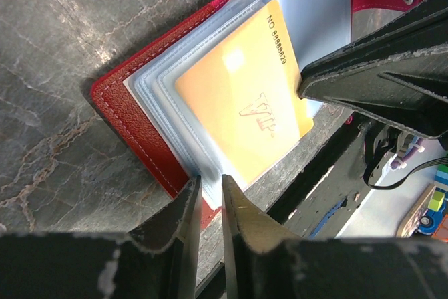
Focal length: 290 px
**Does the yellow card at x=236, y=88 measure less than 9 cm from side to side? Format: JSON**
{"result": true}

